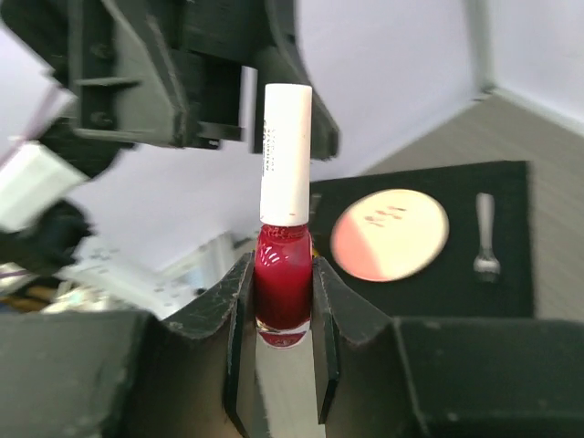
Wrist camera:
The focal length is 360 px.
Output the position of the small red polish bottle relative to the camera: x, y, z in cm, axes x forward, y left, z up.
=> (11.5, 0.3, -1.8)
